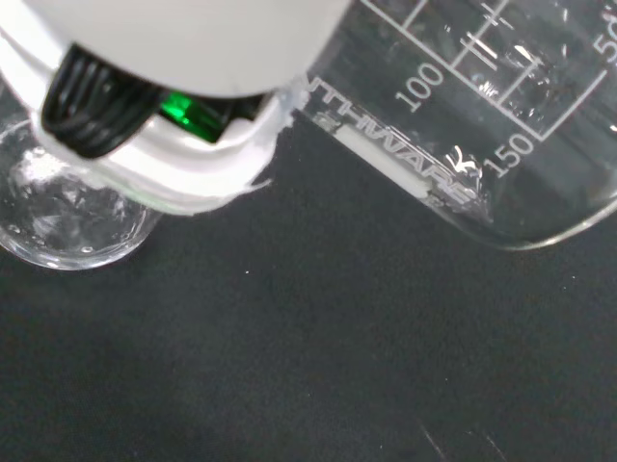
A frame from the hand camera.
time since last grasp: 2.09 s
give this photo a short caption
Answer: clear glassware on a dark surface
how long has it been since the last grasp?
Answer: 2.09 s
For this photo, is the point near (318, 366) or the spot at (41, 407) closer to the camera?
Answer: spot at (41, 407)
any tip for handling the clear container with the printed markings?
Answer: grip it gently and keep it steady, since it looks like glass and could break.
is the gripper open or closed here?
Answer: can't tell from this view
